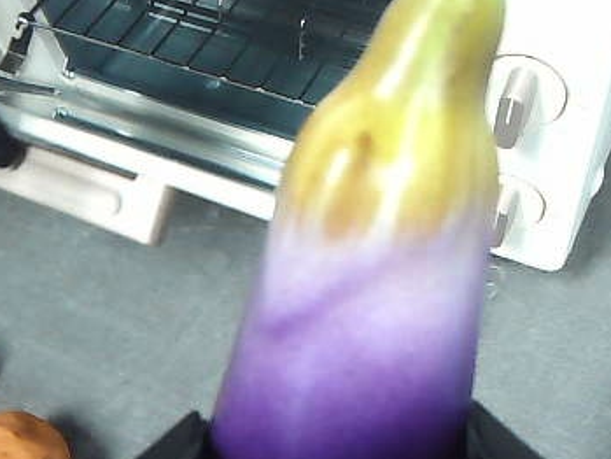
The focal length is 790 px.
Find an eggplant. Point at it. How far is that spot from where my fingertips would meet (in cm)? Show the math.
Where the fingertips would meet: at (335, 434), depth ≈ 12.3 cm
Eggplant: at (344, 400), depth ≈ 9.7 cm
Ahead = object depth - fingertip depth = 9.7 - 12.3 = -2.6 cm
Right of the fingertips ≈ 0.1 cm
Down from the fingertips ≈ -1.0 cm
Distance = sqrt(ahead^2 + right^2 + down^2) = sqrt((-2.6)^2 + 0.1^2 + (-1.0)^2) = 2.8 cm
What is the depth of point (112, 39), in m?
0.485
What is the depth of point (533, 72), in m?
0.306
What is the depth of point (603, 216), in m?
0.464
